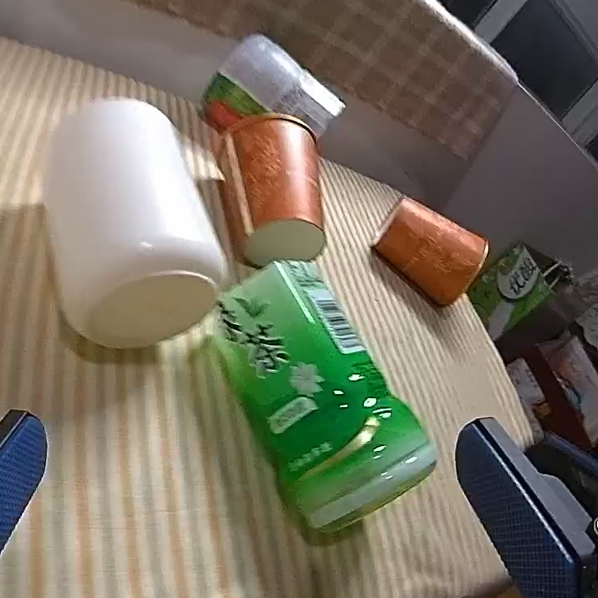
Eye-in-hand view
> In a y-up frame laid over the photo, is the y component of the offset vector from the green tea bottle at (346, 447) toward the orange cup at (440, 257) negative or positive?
positive
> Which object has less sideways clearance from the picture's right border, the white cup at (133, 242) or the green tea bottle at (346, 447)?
the green tea bottle
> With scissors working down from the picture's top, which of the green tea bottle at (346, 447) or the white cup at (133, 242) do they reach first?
the white cup
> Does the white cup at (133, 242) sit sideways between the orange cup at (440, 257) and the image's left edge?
yes
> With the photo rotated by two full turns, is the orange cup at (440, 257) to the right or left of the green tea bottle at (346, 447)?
right
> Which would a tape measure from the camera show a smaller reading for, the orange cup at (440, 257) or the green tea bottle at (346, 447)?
the green tea bottle
